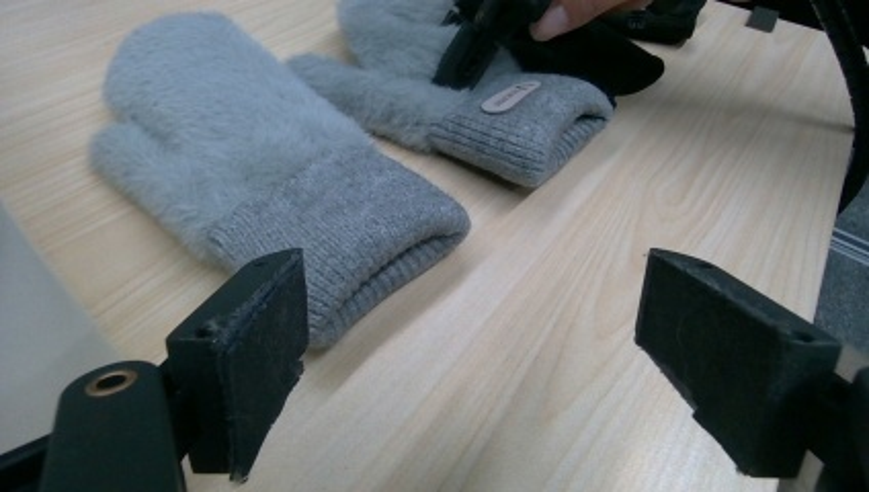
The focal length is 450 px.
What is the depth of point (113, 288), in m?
0.175
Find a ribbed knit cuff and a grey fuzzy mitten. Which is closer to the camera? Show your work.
Ribbed knit cuff: pixel (371, 222), depth ≈ 16.4 cm
Grey fuzzy mitten: pixel (251, 169), depth ≈ 18.5 cm
Compare the depths: 16.4 < 18.5
Closer: ribbed knit cuff
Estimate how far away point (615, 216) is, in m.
0.216
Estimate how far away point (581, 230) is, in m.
0.209
